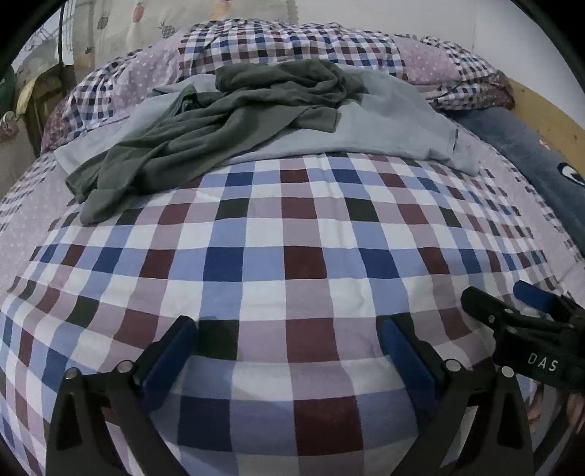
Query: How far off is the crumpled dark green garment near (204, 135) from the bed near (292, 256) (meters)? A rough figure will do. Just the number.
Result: 0.19
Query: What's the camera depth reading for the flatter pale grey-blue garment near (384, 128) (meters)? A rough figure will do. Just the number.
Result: 0.26
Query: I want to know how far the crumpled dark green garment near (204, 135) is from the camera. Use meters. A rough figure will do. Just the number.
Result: 0.22
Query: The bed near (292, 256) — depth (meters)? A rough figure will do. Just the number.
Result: 0.14
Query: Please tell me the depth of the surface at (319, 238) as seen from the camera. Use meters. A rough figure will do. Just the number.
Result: 0.14
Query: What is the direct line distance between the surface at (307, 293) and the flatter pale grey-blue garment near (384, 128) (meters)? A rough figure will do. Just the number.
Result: 0.27
